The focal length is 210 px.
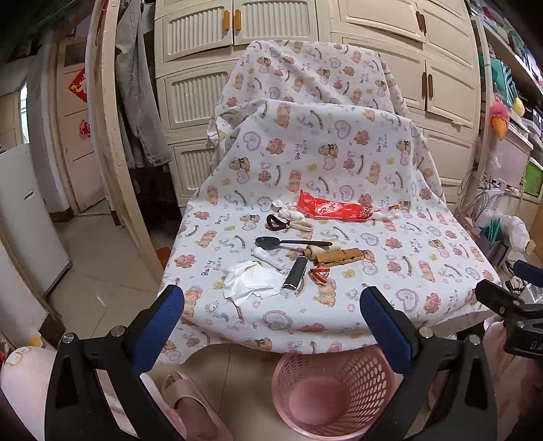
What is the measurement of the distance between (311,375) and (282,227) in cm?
44.3

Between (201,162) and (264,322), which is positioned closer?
(264,322)

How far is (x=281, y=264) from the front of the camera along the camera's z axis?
0.27 metres

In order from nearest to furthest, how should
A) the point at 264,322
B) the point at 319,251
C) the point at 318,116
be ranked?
the point at 264,322, the point at 319,251, the point at 318,116

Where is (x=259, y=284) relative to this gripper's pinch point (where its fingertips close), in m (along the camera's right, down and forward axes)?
(-0.014, 0.037, 0.121)

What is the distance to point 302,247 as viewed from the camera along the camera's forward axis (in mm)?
313

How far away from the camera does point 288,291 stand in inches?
9.61

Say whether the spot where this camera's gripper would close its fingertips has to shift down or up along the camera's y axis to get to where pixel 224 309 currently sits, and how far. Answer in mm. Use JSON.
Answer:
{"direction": "down", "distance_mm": 60}

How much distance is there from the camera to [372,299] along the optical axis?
8.8cm

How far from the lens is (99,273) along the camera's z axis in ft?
2.71

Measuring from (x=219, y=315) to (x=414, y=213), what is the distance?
0.44 m

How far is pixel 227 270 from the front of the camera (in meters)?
0.28

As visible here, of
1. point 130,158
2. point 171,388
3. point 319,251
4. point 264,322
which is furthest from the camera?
point 130,158

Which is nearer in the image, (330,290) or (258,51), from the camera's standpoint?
(330,290)

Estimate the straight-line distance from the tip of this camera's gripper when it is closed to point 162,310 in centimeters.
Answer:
7.0

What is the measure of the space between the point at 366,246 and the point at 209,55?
2.152ft

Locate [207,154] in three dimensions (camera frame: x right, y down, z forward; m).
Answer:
(-0.210, -0.240, 0.646)

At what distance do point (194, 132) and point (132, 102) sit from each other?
25.3cm

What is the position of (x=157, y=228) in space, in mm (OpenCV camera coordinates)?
(-703, 13, 1171)

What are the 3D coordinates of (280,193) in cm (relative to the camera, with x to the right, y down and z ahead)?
(2.1, -6.5, 41.0)

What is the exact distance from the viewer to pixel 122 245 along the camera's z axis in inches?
40.64

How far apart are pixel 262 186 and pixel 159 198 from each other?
1.00m

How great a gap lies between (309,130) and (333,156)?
0.07 metres

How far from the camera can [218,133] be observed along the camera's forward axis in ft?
1.36

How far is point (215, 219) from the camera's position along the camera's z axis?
1.298ft

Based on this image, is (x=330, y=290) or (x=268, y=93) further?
(x=268, y=93)

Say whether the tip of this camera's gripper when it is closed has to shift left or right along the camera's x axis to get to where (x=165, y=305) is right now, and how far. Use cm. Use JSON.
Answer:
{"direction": "left", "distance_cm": 5.0}
